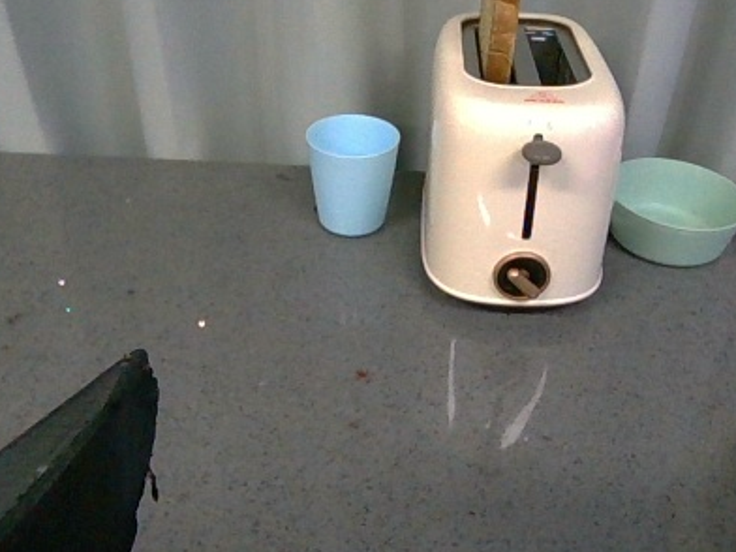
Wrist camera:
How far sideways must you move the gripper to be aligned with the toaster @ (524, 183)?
Around 7.7 cm right.

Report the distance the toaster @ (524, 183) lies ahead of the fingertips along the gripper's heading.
About 36.2 cm.

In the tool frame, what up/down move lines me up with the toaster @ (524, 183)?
You'd move 15.5 cm down.

